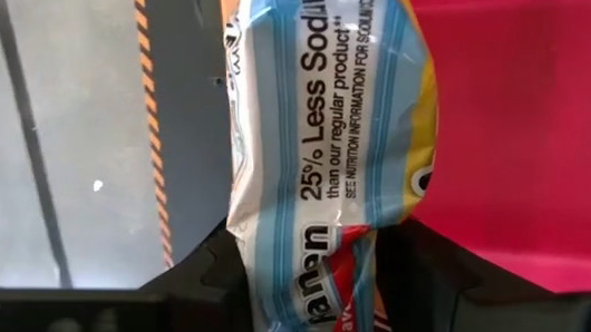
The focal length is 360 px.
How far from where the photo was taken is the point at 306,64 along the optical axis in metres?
0.058

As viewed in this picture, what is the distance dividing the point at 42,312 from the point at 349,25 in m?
0.054

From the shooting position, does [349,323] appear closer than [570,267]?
Yes

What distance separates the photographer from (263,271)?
65mm

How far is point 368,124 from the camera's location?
0.062 metres

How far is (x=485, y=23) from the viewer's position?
0.138 m

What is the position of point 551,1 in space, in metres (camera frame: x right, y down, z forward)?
(0.093, -0.060, 0.130)

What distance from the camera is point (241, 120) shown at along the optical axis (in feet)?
0.199

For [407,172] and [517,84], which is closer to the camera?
[407,172]

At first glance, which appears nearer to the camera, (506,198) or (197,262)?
(197,262)

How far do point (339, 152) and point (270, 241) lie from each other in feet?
0.065

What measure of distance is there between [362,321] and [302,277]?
1.8cm

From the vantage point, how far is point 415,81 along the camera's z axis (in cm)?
6.2

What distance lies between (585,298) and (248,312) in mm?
52

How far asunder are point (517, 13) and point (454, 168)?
2.52 inches

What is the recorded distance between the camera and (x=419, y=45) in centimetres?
6.1

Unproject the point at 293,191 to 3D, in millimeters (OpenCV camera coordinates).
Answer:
(0, 4, 64)

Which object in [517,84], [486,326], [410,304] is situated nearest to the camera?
[486,326]

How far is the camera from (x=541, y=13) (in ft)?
0.432

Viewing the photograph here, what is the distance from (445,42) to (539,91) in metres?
0.040

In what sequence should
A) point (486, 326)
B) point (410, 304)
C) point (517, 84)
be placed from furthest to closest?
point (517, 84) → point (410, 304) → point (486, 326)

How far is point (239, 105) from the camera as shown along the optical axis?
6.0cm

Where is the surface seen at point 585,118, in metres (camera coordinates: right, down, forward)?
(0.111, -0.018, 0.137)
